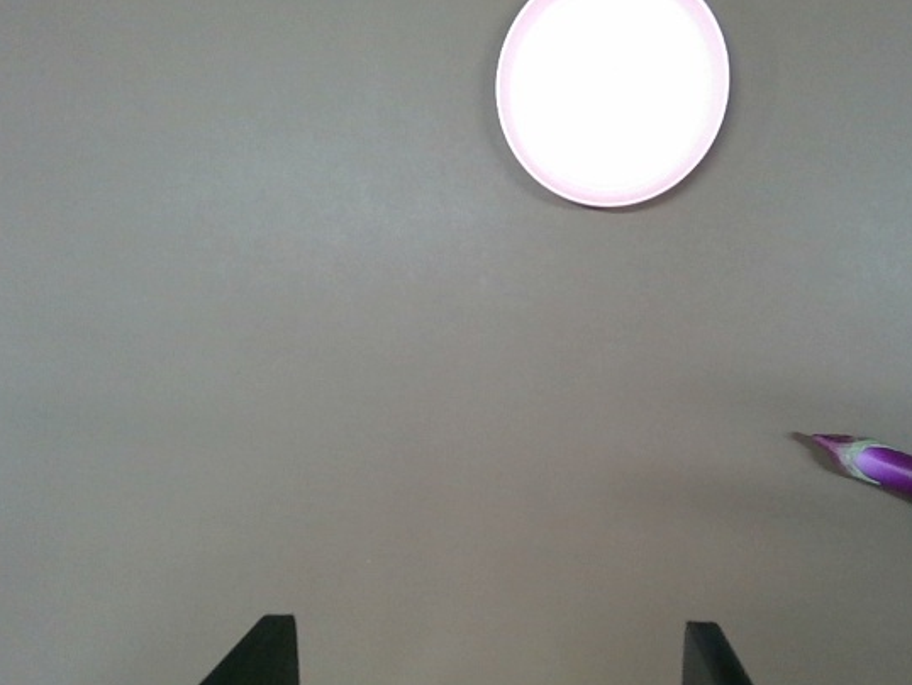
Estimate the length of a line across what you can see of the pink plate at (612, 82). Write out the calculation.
True size ≈ 19.6 cm
Opposite edges: (497, 101), (726, 101)
Size in pixels = 726 − 497 = 229 px
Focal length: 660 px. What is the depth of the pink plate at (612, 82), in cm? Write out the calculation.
Distance from the camera = focal length × true size ÷ size in pixels = 660 × 19.6 ÷ 229 = 56.5 cm
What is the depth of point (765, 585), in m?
0.661
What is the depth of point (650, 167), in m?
0.579
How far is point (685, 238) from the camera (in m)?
0.600
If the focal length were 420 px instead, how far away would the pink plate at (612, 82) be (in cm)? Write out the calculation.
Distance from the camera = focal length × true size ÷ size in pixels = 420 × 19.6 ÷ 229 = 35.9 cm
